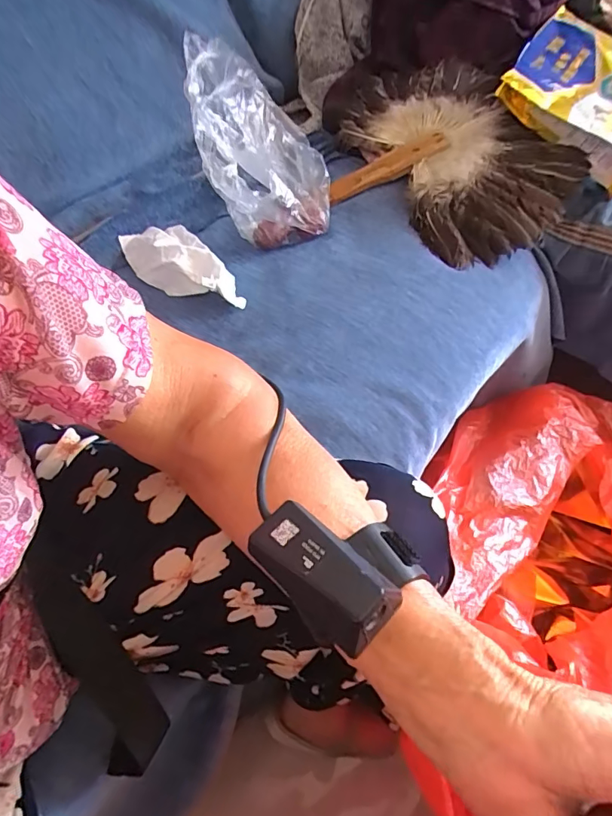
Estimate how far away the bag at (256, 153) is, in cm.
56.8
